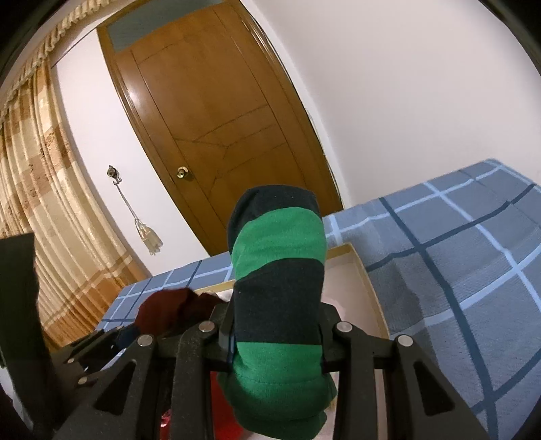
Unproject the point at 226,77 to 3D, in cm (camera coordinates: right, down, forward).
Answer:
(-24.8, -83.5, 86.7)

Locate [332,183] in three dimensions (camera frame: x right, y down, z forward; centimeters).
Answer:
(37.1, -30.6, 124.2)

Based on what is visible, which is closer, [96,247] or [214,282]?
[214,282]

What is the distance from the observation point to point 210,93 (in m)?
0.890

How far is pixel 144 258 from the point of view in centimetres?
113.7

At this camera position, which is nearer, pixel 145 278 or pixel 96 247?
pixel 96 247

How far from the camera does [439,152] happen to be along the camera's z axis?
17.20 inches

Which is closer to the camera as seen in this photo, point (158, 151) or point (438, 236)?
point (438, 236)

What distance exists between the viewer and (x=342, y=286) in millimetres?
232

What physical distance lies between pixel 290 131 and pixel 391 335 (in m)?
1.128

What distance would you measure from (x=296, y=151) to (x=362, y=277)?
103.7 cm

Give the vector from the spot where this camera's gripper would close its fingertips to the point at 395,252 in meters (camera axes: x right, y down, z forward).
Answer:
(0.156, -0.011, 0.105)

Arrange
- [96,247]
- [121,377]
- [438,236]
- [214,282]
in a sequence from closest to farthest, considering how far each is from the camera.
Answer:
1. [121,377]
2. [438,236]
3. [214,282]
4. [96,247]

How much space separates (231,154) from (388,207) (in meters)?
0.924

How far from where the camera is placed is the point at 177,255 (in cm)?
118.8

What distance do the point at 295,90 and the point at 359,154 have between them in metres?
0.518

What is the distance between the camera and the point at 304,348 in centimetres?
6.6

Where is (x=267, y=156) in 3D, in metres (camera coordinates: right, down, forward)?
(-0.030, -0.419, 1.098)

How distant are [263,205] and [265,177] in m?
1.092

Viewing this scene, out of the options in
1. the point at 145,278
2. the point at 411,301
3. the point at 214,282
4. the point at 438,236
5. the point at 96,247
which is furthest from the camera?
the point at 145,278

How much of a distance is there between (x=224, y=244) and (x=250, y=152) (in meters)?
0.560

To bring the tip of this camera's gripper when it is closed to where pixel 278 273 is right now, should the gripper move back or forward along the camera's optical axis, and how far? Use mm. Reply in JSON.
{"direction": "back", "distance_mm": 47}

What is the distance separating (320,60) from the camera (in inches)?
27.05

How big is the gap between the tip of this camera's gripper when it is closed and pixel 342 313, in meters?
0.113

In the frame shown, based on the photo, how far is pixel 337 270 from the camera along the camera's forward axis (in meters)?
0.254

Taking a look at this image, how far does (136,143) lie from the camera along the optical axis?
88.7 centimetres

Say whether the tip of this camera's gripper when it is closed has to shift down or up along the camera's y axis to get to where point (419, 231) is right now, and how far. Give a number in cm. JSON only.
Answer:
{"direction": "up", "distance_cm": 3.9}
